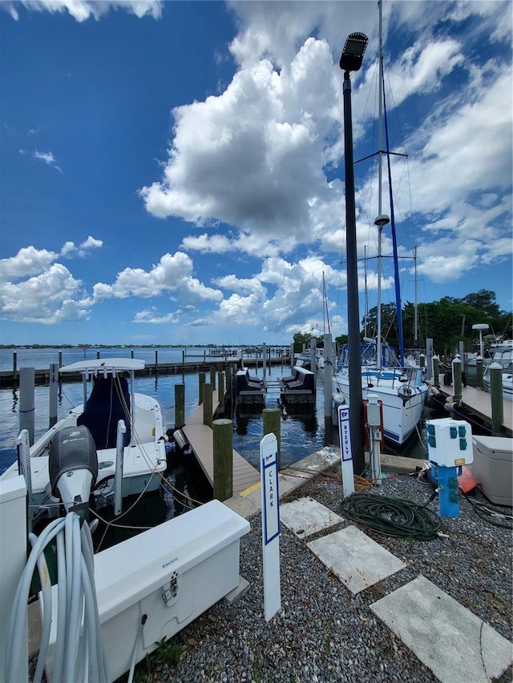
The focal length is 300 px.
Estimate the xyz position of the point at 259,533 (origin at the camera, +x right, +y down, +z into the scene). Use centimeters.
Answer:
(3, 205, 316)

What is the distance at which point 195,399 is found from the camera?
57.8ft

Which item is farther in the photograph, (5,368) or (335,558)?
(5,368)

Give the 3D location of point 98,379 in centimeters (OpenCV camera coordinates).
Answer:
(-316, 75, 589)

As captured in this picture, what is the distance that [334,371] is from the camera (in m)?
13.7

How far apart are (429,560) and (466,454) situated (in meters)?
1.24

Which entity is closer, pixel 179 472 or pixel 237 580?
pixel 237 580

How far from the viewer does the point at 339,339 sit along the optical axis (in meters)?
58.3

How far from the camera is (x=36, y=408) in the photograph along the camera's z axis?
47.8 ft

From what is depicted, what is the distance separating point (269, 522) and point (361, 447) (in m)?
2.81

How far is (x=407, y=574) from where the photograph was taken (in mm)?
2506

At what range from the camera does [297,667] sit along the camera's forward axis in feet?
5.84

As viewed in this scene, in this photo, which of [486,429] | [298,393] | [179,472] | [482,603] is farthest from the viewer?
[298,393]

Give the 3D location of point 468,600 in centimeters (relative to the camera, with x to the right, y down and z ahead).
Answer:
(160, 197, 224)

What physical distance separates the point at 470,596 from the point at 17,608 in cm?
296

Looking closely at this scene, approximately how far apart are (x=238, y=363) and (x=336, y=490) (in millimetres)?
29110

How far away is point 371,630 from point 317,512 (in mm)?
1480

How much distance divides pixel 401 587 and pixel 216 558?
1523 mm

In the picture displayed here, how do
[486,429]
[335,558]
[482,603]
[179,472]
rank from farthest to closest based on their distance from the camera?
[486,429] > [179,472] > [335,558] > [482,603]

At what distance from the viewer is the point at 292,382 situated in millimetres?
15953

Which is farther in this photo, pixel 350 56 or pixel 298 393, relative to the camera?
pixel 298 393

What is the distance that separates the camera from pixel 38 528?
4.86 m

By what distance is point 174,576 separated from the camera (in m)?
1.83
